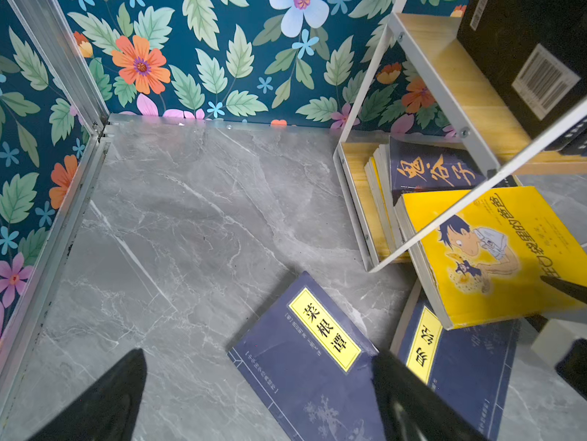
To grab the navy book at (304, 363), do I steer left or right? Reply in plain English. Right, that's it.
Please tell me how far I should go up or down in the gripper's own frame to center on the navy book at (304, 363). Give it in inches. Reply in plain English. Move the gripper 6.5 inches down.
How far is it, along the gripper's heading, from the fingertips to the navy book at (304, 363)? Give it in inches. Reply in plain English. Roughly 4.6 inches ahead of the tips.
